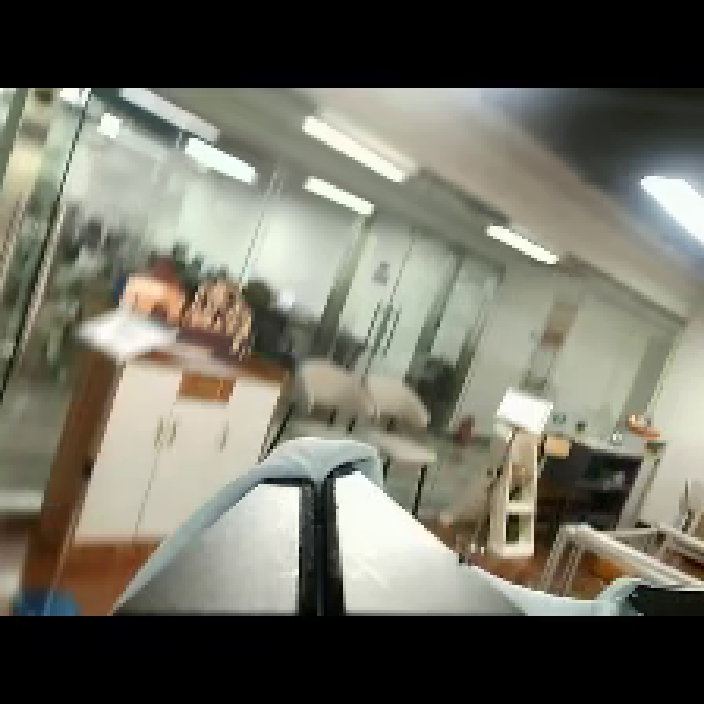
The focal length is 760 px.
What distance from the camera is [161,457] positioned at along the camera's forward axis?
1.887 meters

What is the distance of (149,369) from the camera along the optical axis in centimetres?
179.9

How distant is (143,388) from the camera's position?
5.892 feet

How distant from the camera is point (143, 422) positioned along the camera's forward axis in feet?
5.956

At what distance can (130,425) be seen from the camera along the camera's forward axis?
1788mm

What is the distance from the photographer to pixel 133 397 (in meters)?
1.778
